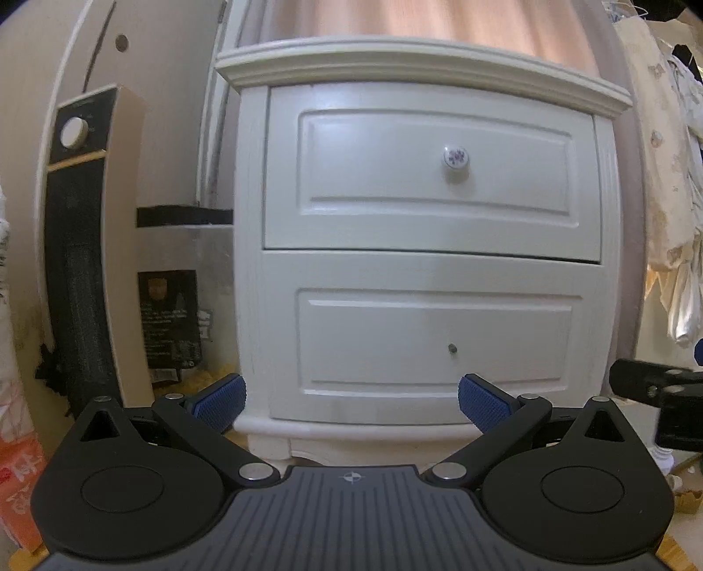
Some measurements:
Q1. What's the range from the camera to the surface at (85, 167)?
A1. 259 mm

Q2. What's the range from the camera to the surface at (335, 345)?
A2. 342 mm

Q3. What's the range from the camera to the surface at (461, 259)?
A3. 319 mm

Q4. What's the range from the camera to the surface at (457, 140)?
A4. 311 mm

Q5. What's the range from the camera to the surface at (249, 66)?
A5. 283 mm

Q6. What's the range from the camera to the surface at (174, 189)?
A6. 723 mm

